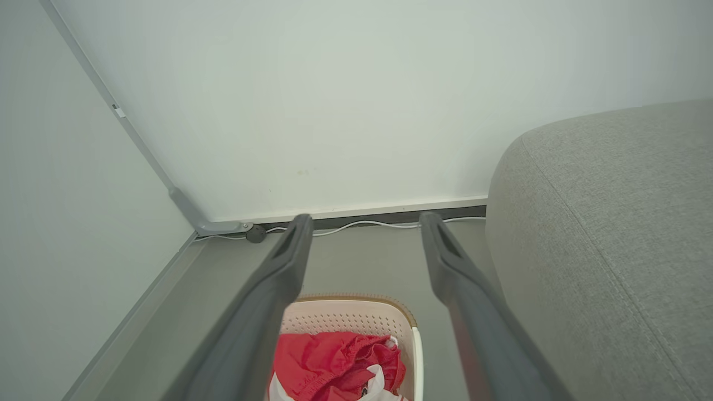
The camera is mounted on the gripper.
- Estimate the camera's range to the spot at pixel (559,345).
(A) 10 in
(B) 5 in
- (A)
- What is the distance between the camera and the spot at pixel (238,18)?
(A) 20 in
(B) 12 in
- (A)
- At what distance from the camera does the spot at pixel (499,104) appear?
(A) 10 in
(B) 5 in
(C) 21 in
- (C)
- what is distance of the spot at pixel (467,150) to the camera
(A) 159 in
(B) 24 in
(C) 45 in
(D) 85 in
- (B)
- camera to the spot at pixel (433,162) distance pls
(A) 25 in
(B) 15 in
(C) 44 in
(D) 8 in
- (A)
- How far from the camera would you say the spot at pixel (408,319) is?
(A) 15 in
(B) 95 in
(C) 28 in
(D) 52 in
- (A)
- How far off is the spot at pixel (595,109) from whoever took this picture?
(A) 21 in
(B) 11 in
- (A)
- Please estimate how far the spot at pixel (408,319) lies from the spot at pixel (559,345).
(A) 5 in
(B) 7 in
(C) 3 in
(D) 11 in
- (B)
